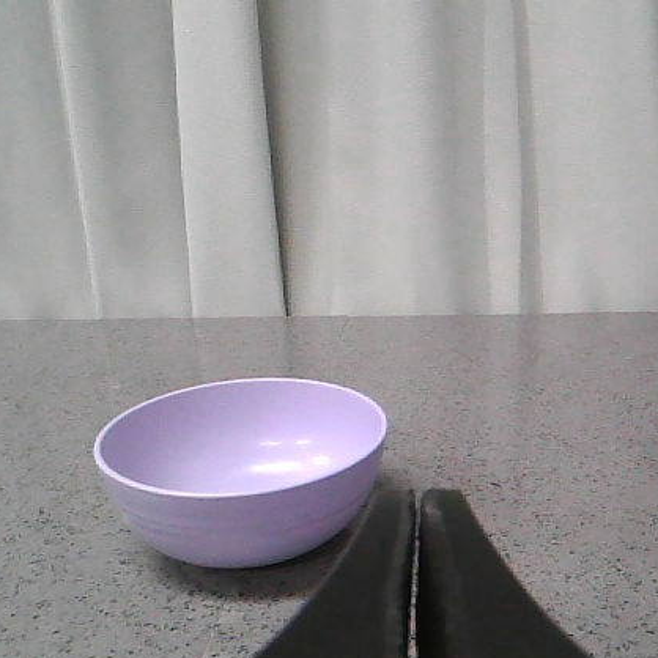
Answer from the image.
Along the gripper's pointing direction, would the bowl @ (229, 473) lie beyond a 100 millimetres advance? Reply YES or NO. YES.
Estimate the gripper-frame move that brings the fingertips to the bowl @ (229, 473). Left 96 millimetres; down 133 millimetres; forward 261 millimetres.
